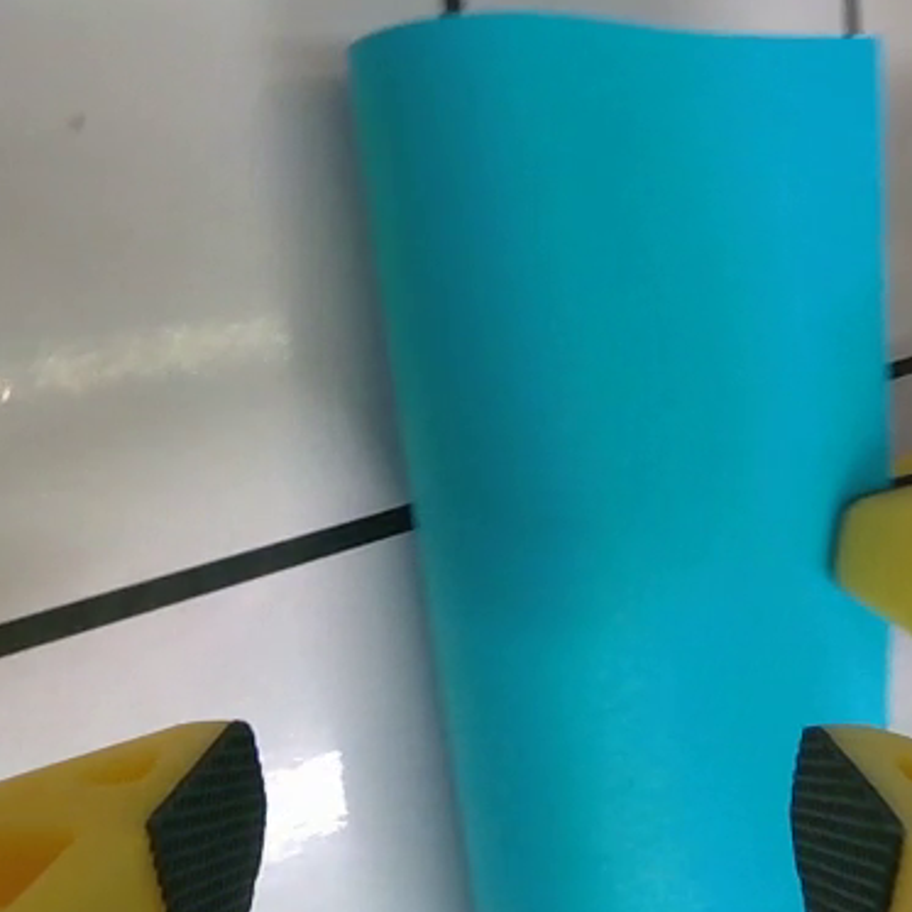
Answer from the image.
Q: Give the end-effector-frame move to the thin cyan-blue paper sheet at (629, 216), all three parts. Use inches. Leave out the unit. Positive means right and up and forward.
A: [0.5, 1.6, 2.2]
